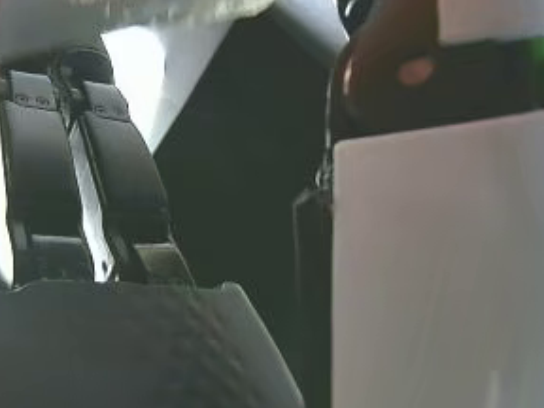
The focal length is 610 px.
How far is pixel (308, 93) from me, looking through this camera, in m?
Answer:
~0.739 m
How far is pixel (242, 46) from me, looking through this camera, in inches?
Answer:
~25.8 in
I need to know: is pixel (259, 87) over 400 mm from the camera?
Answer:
Yes
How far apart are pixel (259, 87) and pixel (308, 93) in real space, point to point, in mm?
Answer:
~76 mm
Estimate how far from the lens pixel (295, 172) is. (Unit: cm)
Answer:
~75.9 cm
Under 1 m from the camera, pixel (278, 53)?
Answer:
Yes
